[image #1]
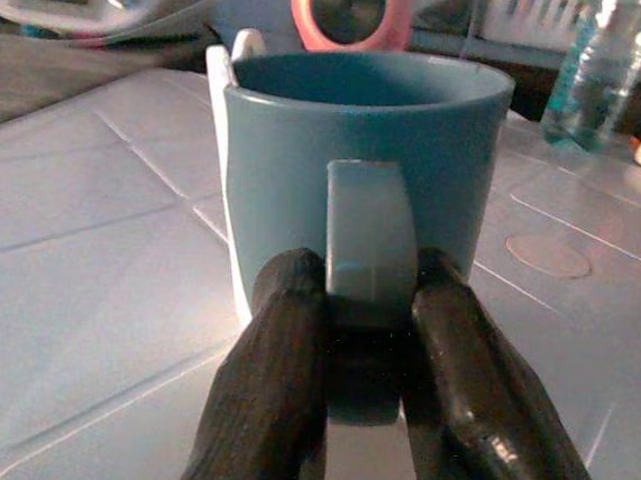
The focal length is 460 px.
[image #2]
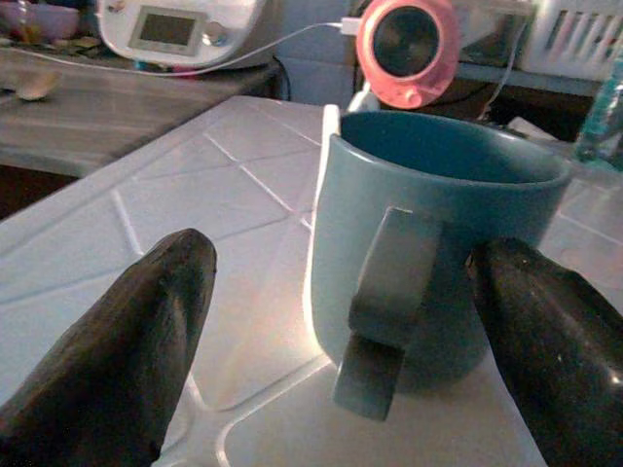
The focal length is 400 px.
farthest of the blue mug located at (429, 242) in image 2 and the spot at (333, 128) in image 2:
the spot at (333, 128) in image 2
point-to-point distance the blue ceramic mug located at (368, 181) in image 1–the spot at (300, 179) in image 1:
1.7cm
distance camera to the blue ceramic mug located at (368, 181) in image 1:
8.2cm
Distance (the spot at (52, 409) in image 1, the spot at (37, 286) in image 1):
7.3cm
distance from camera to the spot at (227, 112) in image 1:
10.0cm
